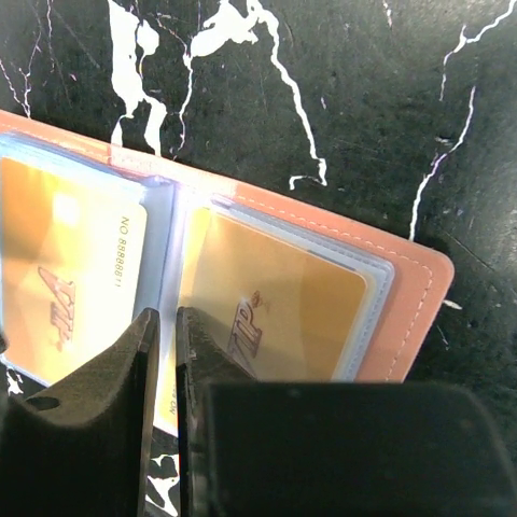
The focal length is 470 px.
Prompt: If you ran np.fliplr on the photo, which side would the gold credit card located at <73, 231> appear on, left or right?
Response: right

Prompt: Pushing the gold credit card located at <73, 231> rightward: does that bring it nearer the image centre?
Response: yes

